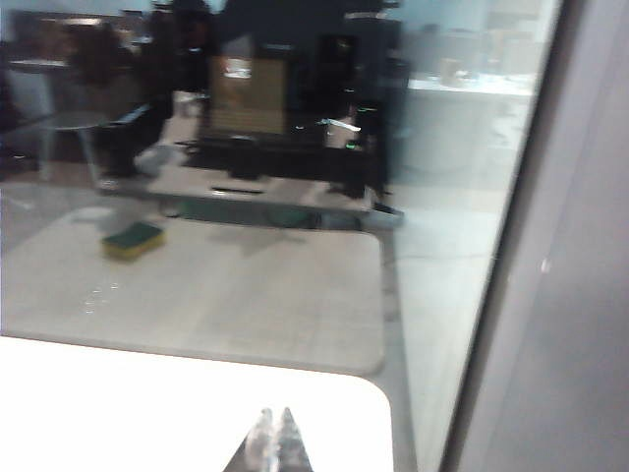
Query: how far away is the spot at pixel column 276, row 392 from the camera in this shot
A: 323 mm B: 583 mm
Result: B
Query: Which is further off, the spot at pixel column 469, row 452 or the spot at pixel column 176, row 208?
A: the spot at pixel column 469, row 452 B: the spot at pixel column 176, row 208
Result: B
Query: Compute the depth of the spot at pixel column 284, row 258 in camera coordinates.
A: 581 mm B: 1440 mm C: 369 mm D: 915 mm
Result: D
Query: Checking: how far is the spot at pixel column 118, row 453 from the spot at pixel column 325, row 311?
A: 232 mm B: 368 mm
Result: B
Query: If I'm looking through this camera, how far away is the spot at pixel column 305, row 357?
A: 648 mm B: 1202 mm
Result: A
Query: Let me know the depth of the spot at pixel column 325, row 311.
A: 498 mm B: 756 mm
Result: B
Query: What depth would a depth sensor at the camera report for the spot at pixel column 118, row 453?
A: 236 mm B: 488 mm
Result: B
